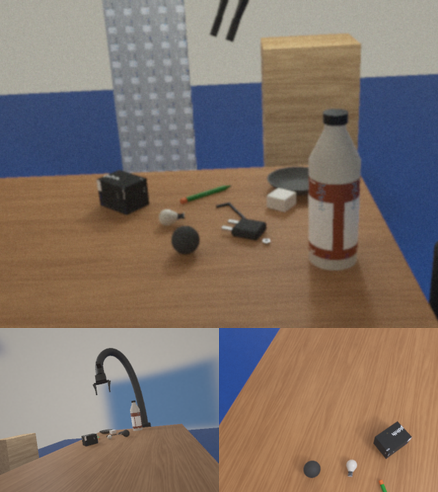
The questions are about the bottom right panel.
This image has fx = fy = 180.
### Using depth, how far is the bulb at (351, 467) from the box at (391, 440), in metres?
Roughly 0.111 metres in a straight line.

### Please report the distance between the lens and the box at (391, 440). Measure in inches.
About 15.6 inches.

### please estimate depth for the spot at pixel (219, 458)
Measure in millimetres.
Roughly 493 millimetres.

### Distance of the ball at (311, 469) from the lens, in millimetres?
The ball at (311, 469) sits about 402 millimetres away.

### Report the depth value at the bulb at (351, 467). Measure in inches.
I'd say 16.0 inches.

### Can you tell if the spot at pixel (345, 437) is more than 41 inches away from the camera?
no

